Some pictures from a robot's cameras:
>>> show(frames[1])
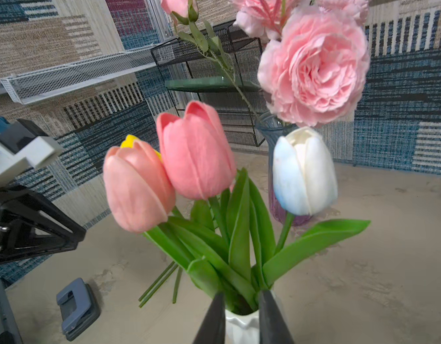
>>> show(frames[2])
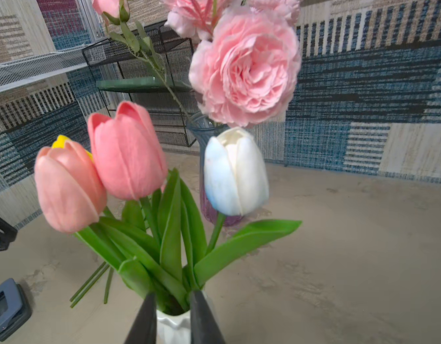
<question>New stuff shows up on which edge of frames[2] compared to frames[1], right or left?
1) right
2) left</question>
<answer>1) right</answer>
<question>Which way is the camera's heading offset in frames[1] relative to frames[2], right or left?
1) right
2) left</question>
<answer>2) left</answer>
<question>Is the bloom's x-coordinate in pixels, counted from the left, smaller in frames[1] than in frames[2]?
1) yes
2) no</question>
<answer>2) no</answer>
